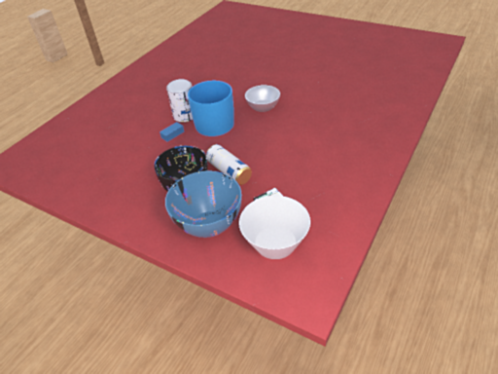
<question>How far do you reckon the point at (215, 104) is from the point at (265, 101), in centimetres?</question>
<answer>23.9</answer>
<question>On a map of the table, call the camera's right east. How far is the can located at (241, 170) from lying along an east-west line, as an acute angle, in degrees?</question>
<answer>50</answer>
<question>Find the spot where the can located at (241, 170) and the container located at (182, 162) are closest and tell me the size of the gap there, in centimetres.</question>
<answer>0.8</answer>
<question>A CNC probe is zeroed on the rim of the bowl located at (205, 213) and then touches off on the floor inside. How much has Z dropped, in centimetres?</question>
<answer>9.0</answer>
